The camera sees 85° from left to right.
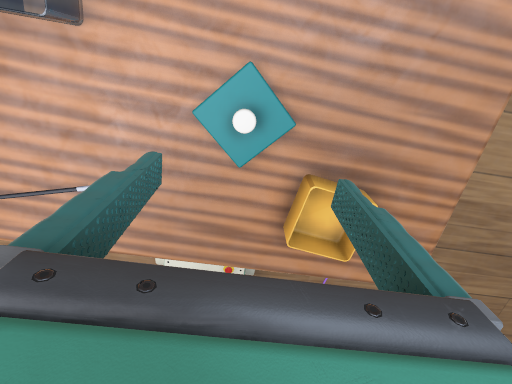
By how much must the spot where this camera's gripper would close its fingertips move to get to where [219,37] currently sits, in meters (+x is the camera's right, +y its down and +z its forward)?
(-0.048, -0.214, 0.195)

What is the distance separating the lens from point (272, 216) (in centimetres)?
52.4

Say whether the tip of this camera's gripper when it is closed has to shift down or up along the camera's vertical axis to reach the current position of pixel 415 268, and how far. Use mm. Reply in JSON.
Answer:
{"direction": "down", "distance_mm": 40}

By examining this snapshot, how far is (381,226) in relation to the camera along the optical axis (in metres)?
0.146

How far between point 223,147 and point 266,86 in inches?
4.60

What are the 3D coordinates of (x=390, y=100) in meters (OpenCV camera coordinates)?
(0.213, -0.145, 0.443)

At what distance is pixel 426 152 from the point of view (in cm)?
47.9

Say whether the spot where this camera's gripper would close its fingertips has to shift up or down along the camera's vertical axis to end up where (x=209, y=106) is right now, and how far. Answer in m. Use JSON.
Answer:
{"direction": "up", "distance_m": 0.124}

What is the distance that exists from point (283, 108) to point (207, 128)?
124 millimetres

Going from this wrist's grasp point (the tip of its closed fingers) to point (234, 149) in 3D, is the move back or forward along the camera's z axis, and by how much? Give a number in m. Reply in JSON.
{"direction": "forward", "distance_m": 0.254}

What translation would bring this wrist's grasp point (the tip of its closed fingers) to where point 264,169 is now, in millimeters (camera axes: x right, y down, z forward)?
(19, -31, 278)

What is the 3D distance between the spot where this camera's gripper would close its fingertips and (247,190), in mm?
294

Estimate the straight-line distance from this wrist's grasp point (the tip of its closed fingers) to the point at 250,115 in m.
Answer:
0.230

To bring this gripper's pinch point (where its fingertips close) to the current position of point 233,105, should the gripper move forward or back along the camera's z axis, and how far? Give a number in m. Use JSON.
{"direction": "forward", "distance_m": 0.226}

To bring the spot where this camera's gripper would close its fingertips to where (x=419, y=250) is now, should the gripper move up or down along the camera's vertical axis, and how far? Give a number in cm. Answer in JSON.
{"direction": "down", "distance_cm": 3.5}

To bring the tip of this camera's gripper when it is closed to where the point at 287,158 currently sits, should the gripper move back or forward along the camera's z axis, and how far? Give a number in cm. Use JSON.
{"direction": "forward", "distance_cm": 27.0}

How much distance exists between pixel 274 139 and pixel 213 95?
0.117 metres

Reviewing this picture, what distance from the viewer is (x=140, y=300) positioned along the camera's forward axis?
0.213 ft

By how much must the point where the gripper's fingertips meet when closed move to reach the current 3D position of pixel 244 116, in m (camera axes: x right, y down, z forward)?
(-0.013, -0.103, 0.205)

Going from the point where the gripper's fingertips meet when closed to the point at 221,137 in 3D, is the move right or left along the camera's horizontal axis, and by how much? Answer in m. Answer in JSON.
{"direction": "left", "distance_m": 0.052}
